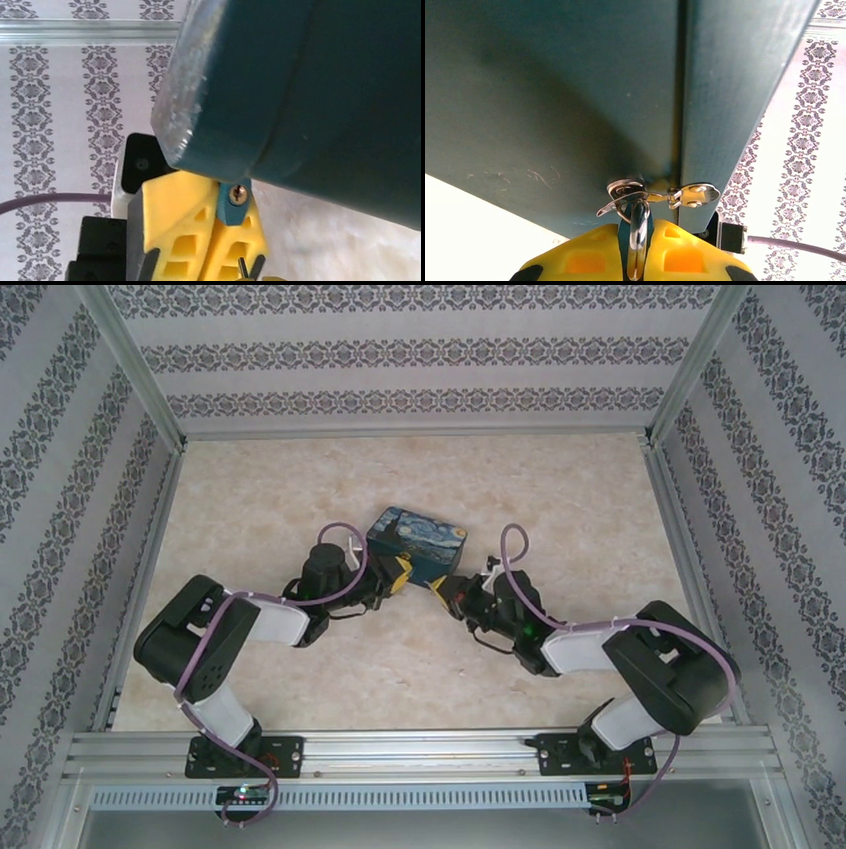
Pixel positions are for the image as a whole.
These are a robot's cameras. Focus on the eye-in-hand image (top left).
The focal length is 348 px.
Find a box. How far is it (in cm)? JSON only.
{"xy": [354, 65], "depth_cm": 7.2}
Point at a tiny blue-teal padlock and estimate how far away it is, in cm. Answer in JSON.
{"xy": [231, 206], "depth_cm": 13.6}
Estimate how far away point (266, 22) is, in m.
0.065
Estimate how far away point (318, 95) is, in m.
0.071
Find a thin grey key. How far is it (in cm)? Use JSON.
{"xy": [242, 265], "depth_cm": 15.0}
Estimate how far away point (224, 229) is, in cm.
14.2
